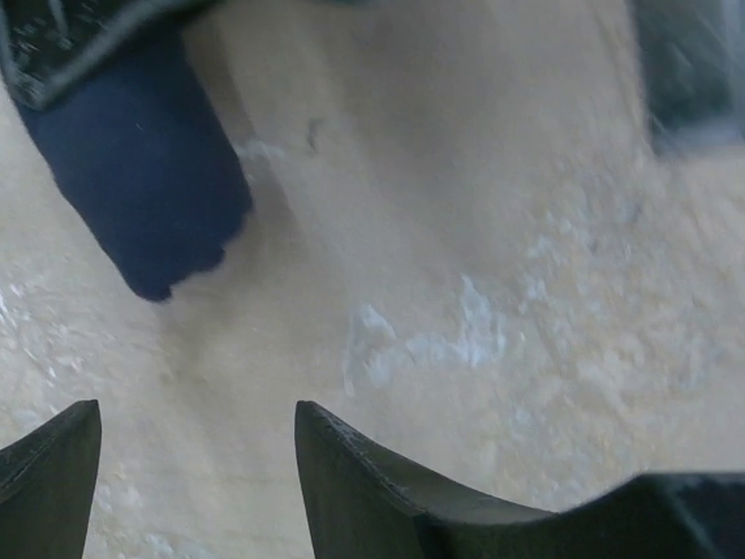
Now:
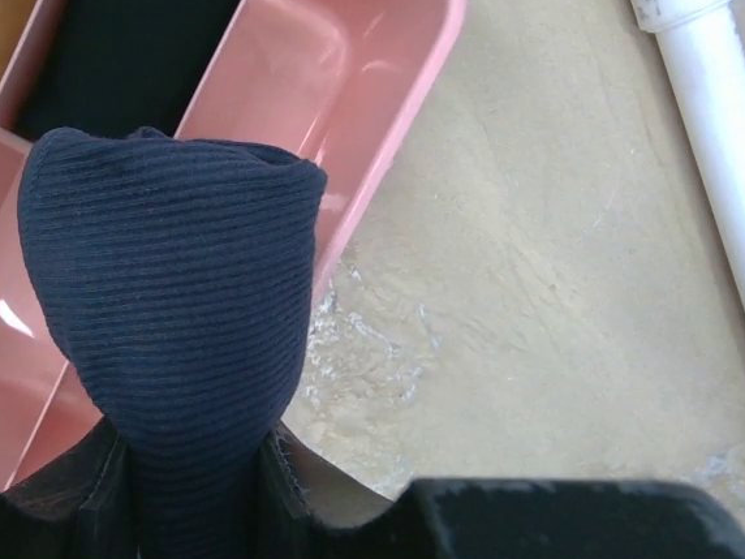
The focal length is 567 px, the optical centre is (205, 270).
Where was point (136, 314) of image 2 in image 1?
moved
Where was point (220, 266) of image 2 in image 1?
moved
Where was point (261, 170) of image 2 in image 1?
moved
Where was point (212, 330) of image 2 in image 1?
moved
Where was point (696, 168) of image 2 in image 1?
out of view
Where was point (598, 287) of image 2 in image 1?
out of view
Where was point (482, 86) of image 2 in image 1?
out of view
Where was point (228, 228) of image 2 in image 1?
moved
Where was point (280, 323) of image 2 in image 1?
moved
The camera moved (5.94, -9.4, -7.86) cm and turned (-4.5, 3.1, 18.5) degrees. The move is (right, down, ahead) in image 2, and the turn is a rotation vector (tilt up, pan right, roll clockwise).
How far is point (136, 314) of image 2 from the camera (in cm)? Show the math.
Same point in image 1: it moved, so can't triangulate
Estimated depth ≈ 9.6 cm
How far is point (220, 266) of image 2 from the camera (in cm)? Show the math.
Same point in image 1: it moved, so can't triangulate
Estimated depth ≈ 9.5 cm
